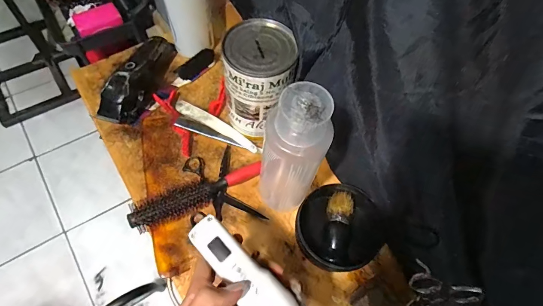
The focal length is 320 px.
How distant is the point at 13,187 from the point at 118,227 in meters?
0.53

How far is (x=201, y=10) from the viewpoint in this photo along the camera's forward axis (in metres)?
0.47

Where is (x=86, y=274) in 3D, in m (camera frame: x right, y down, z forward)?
(-0.707, 0.464, 1.196)

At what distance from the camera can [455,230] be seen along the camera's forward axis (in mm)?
288

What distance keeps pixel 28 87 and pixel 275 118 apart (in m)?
1.88

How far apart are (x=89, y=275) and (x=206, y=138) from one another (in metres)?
1.06

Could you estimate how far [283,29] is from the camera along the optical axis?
385mm

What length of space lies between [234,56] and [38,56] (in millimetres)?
1888

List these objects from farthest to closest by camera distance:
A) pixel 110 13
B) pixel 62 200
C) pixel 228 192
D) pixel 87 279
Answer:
pixel 62 200 > pixel 87 279 > pixel 110 13 > pixel 228 192

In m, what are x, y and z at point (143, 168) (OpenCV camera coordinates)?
(-0.175, 0.021, 0.434)

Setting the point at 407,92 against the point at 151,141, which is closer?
the point at 407,92

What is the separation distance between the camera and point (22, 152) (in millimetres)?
1638

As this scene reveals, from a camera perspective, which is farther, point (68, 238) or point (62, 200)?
point (62, 200)

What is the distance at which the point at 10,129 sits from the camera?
1.57 meters

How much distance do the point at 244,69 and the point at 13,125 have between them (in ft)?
5.68

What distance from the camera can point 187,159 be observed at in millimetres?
442

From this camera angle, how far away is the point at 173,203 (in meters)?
0.38

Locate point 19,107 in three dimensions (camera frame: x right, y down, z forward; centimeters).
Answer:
(-128.2, -23.2, 161.2)

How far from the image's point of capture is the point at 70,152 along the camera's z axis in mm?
1432

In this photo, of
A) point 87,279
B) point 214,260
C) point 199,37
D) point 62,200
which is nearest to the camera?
point 214,260

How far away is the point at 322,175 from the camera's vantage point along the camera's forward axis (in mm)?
444

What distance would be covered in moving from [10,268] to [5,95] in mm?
899

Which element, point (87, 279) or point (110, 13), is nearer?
point (110, 13)
